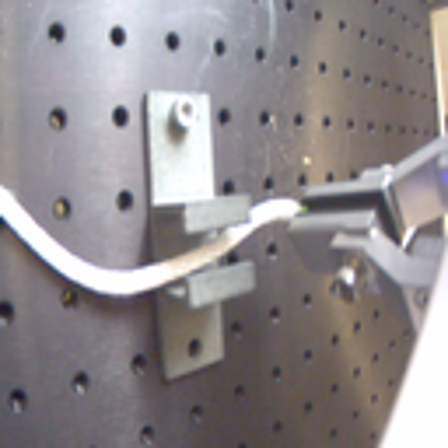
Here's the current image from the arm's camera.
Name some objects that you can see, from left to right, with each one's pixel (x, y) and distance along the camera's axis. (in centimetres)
metal bracket: [187, 211], 12.3 cm
metal pegboard: [302, 92], 19.9 cm

